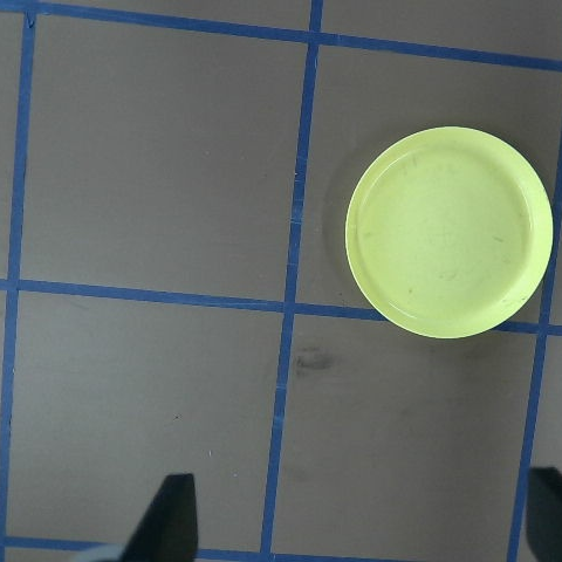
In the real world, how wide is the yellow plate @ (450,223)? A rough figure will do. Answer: 7 inches
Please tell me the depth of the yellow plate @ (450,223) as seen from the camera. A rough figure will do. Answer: 19 inches
